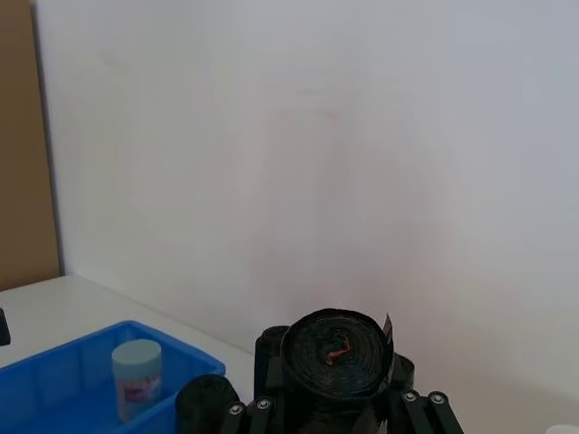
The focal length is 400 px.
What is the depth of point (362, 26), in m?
0.418
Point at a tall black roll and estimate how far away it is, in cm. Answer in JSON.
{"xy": [336, 351], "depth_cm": 14.1}
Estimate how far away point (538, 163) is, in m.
0.362
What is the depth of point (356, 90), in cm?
43.6
